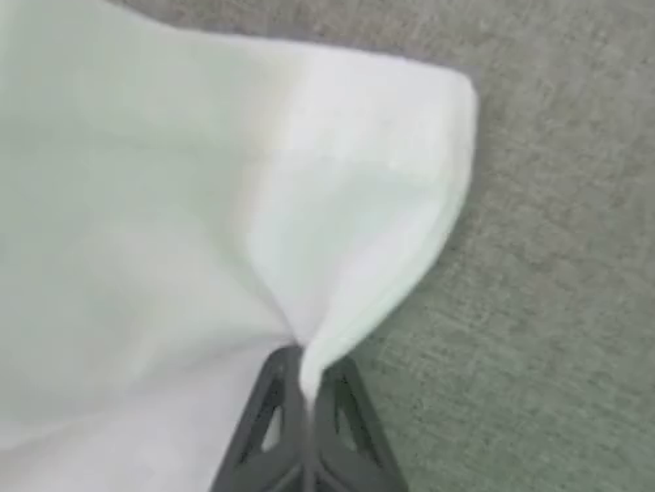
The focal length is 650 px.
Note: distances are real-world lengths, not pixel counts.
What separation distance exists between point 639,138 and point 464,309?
0.041 meters

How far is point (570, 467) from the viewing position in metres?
0.109

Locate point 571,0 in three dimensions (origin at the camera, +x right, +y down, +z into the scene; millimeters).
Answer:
(41, -41, 111)

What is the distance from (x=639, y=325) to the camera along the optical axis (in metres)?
0.109

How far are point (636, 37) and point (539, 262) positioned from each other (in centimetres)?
4.1

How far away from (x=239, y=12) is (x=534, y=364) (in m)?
0.079

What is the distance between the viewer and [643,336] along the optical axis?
0.109 metres

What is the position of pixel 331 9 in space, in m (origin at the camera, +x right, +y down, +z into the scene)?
(0.001, -0.041, 0.113)

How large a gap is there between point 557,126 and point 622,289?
30mm

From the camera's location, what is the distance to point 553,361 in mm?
109

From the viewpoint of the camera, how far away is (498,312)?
0.110m

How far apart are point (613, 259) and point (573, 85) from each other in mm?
30

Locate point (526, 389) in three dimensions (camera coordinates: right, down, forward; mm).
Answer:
(34, 25, 109)

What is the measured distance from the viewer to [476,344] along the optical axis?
110mm

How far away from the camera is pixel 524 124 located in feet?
0.365

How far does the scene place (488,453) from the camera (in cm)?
10.9

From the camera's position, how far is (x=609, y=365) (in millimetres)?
109
